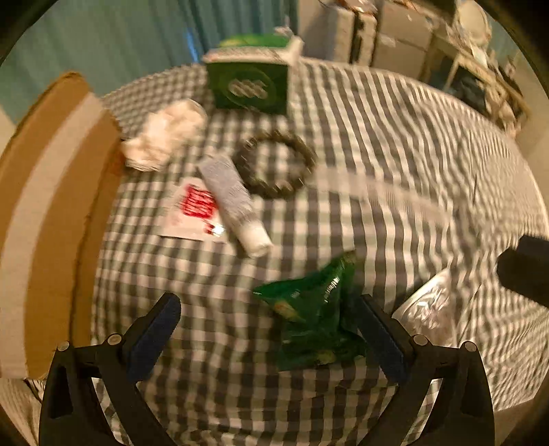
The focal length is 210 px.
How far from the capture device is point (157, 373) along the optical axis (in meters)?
0.119

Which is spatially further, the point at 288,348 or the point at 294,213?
the point at 294,213

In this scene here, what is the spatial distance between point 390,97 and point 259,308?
11.14 inches

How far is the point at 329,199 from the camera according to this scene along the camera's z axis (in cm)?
16.2

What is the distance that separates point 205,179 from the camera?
0.177 metres

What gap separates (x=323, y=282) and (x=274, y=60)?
0.182 m

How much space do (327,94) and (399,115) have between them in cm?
9.3

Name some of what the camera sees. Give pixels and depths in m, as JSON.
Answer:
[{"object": "green snack packet", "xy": [314, 315], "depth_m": 0.123}]

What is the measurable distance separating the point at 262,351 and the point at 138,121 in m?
0.307

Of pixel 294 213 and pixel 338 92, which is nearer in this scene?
pixel 294 213

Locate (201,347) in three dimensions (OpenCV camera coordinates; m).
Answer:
(-0.047, 0.081, 0.127)

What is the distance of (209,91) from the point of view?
225 millimetres

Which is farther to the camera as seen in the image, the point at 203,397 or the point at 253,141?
the point at 253,141

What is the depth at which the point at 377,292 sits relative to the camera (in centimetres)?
13.3

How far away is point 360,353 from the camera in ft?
0.379

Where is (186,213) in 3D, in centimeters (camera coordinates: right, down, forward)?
(-6.8, -1.6, 16.7)

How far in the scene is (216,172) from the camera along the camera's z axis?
17.6cm

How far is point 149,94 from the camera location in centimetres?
23.2
